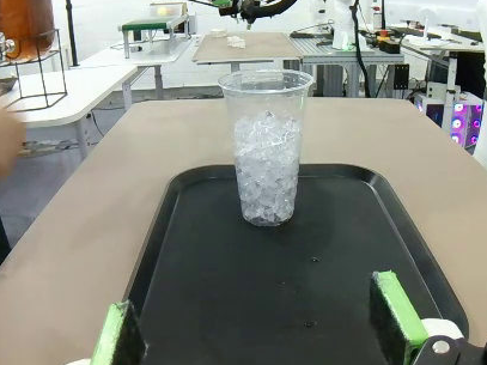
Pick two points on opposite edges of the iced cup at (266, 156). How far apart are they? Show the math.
Real span ≈ 16.1 cm
Endpoints: (266, 70), (266, 225)
Apparent span = 225 − 70 = 155 px
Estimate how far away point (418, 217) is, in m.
0.451
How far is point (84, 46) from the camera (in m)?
3.586
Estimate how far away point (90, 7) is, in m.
3.450
